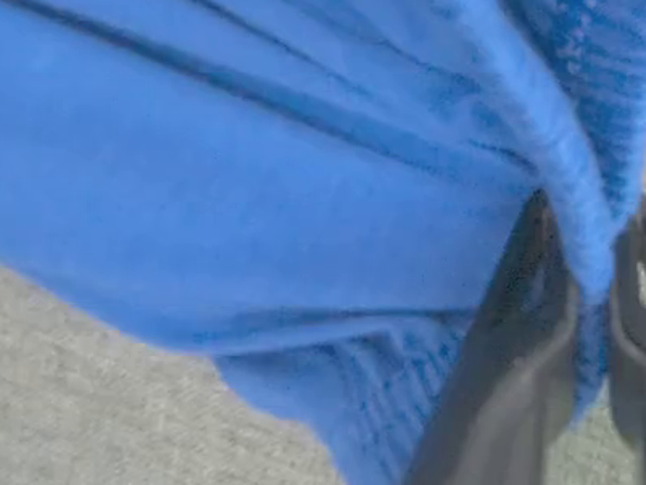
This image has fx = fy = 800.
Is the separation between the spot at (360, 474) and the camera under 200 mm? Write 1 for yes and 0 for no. 1
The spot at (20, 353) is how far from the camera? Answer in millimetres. 146
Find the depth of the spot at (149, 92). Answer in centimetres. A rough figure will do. 12
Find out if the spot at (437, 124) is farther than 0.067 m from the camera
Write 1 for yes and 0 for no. 1
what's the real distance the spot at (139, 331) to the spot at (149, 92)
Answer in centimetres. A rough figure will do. 3
